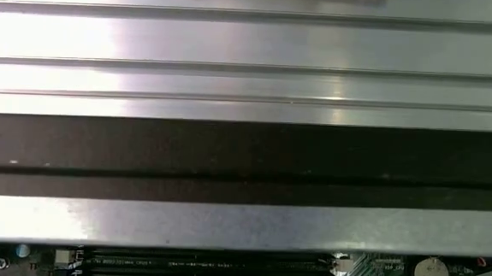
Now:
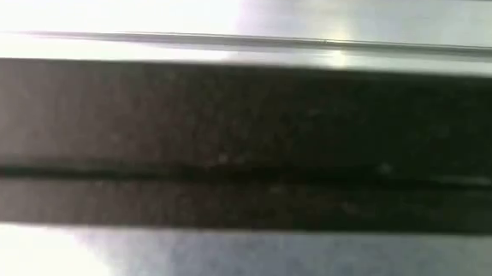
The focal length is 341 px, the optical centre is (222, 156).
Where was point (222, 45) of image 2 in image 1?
[239, 73]
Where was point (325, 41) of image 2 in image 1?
[326, 69]
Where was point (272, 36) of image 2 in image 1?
[283, 64]
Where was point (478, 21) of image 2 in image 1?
[464, 52]
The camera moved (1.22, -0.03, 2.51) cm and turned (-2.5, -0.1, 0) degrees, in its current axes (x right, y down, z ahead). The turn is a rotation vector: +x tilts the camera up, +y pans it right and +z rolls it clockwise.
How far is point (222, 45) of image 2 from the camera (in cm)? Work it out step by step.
In image 1: (239, 73)
Lens distortion: small
With the camera's turn undone = (239, 73) rotated by (2.5, 0.1, 0) degrees = (240, 57)
Disparity in x = 240 - 222 = 18 px
Pixels from centre = 240 - 222 = 18 px
Depth = (focal length · move right - pixels from centre · move ahead) / disparity = (341 · 1.22 - 18 · 2.51) / 18 = (416.02 - 45.18) / 18 = 370.84 / 18 = 20.6 cm
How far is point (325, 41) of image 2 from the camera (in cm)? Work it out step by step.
In image 1: (326, 69)
Lens distortion: small
With the camera's turn undone = (326, 69) rotated by (2.5, 0.1, 0) degrees = (328, 53)
Disparity in y = 53 - 41 = 12 px
Pixels from centre = 53 - 156 = -103 px
Depth = (focal length · move down - pixels from centre · move ahead) / disparity = (341 · (-0.03) - (-103) · 2.51) / 12 = (-10.23 - (-258.53)) / 12 = 248.3 / 12 = 20.7 cm
